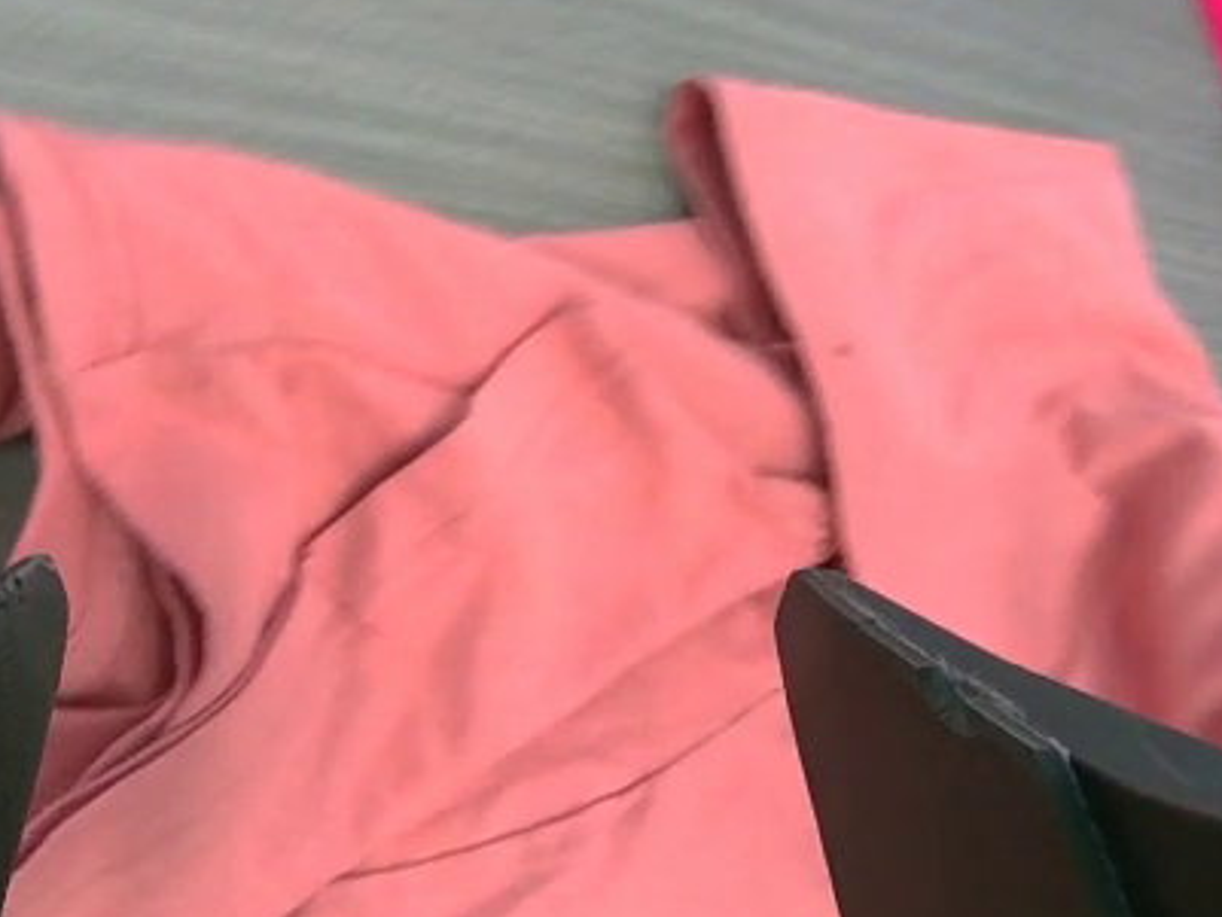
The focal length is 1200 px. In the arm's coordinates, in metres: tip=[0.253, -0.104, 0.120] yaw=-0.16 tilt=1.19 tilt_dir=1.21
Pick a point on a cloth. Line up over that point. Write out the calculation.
Cloth: at (550, 598)
Spot straight below the gripper: (242, 656)
Gap right in the picture: about 0.072 m
Gap up in the picture: about 0.017 m
Picture right, in the arm's axes = (cos(yaw), sin(yaw)) = (cos(-0.16), sin(-0.16)) = (0.987, -0.159)
Picture up, in the arm's axes = (-sin(yaw), cos(yaw)) = (0.159, 0.987)
Move = gap right * picture right + gap up * picture up = 0.072 * (0.987, -0.159) + 0.017 * (0.159, 0.987) = (0.074, 0.005) m
Goal = tip + move = (0.253, -0.104) + (0.074, 0.005) = (0.327, -0.099) m
Length of the move = sqrt(0.074^2 + 0.005^2) = 0.074 m
Lined up before moving (within 0.02 m)? 0.074 >= 0.02, so no
